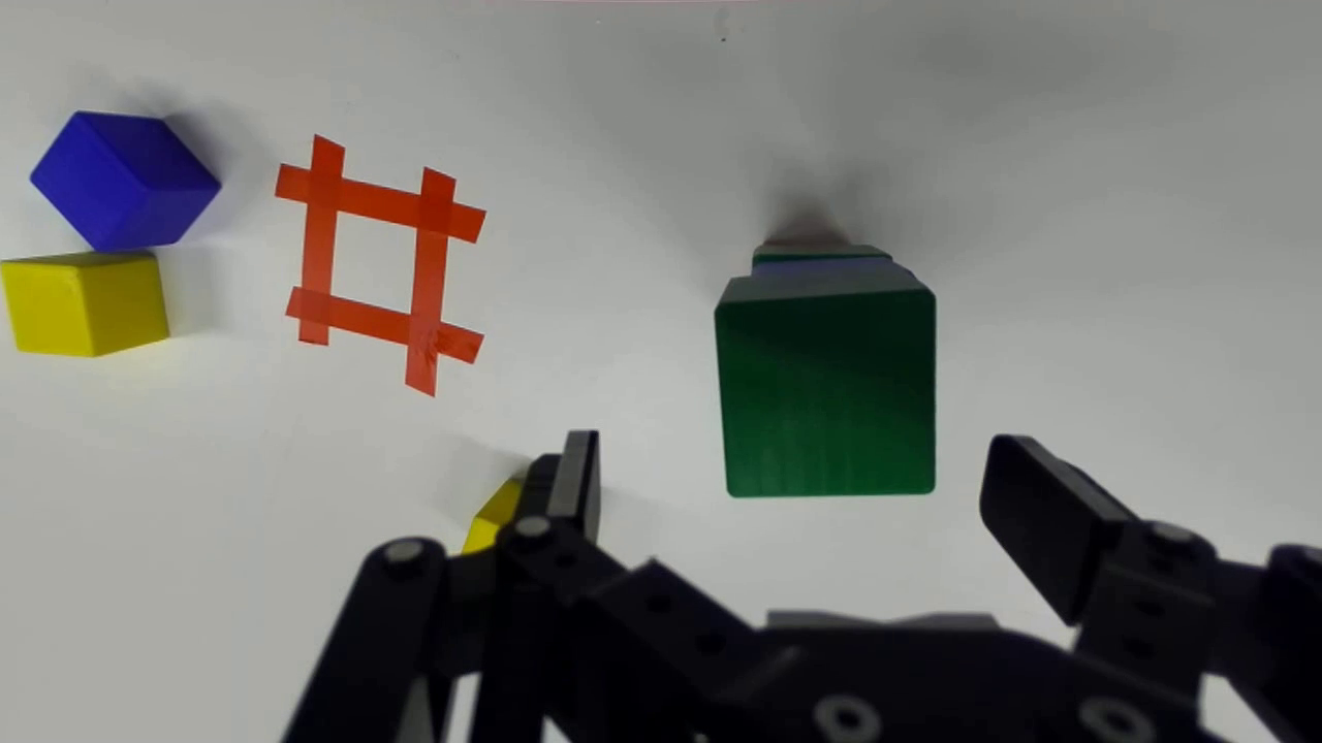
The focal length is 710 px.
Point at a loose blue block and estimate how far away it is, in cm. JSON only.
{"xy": [123, 184], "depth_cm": 34.9}
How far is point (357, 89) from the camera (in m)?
0.369
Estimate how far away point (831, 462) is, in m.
0.168
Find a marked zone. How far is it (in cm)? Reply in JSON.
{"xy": [379, 265], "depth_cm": 39.2}
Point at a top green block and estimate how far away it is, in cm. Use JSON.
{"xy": [826, 392], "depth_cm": 16.4}
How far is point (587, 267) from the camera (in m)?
0.374
